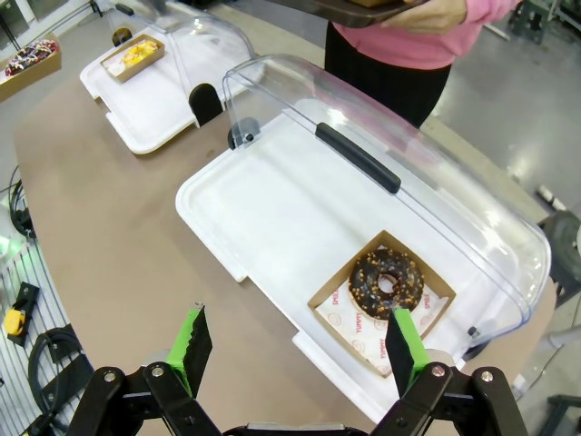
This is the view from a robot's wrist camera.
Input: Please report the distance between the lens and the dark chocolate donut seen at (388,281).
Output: 0.394 metres
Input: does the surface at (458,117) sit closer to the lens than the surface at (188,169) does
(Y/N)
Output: N
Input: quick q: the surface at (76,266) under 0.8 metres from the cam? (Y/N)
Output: Y
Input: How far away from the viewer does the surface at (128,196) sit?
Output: 0.511 metres
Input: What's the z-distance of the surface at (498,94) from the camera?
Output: 1.823 metres
